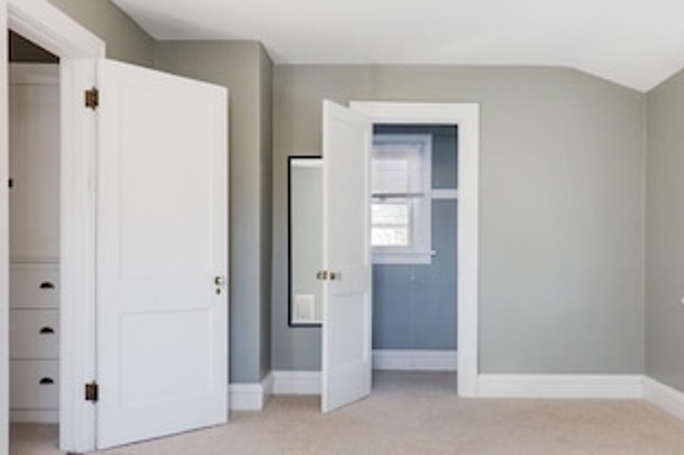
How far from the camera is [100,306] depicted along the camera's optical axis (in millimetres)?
3515

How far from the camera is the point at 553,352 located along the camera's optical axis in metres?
4.77

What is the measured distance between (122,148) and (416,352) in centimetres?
355

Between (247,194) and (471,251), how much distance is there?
1.65 m

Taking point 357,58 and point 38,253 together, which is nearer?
point 38,253

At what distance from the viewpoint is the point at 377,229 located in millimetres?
6446

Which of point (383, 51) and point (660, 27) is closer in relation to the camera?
point (660, 27)

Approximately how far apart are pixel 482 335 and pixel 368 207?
1258 millimetres

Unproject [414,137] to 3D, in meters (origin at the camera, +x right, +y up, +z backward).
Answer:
(0.69, 0.82, -6.41)

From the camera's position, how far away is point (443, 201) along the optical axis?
6390 millimetres

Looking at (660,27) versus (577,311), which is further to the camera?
(577,311)

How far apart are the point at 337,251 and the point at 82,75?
5.98 ft

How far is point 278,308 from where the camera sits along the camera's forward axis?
496 cm

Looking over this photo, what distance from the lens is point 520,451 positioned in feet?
11.1

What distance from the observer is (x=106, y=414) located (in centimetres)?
350

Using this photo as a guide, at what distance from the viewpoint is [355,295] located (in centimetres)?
471

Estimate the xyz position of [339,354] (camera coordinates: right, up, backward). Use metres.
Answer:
(-0.01, -0.89, -4.53)

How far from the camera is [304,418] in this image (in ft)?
13.6

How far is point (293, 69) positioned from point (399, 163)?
5.55ft

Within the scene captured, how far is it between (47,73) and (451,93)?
2670 mm

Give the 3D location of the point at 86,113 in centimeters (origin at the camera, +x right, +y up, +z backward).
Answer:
(-130, 56, -358)
